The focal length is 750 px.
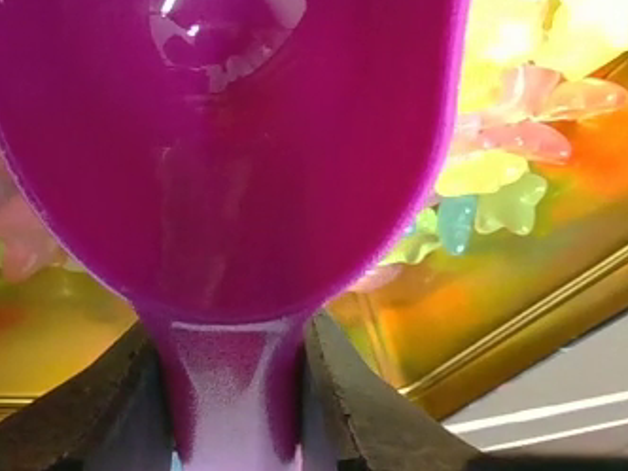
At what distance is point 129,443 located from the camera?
0.096 m

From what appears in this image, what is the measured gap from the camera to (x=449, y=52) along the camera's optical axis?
3.73 inches

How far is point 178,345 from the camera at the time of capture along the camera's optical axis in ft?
0.363

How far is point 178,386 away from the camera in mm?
116

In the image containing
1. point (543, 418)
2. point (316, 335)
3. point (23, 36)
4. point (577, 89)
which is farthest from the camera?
point (543, 418)

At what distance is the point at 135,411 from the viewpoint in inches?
3.91

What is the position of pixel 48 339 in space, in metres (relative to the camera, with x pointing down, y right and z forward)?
(0.023, -0.059, 0.163)

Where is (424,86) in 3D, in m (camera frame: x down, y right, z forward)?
(-0.019, 0.014, 0.097)

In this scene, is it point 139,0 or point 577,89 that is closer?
point 139,0

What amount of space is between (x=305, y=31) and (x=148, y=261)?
0.038 m

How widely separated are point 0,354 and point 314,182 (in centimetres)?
9.4

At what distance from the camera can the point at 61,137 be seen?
0.315ft

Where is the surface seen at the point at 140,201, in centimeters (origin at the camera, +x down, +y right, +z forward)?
(-0.5, -2.4, 10.1)

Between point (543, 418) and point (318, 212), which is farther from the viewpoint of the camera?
point (543, 418)

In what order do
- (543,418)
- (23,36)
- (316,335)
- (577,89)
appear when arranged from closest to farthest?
(23,36)
(316,335)
(577,89)
(543,418)

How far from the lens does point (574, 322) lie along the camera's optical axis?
17.0 centimetres

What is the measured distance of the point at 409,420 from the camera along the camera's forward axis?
89 mm

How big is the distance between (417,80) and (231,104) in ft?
0.080

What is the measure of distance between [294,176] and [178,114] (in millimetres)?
18

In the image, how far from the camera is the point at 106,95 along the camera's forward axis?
0.095 metres

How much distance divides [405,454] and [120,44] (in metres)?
0.059

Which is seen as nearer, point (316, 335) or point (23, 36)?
point (23, 36)
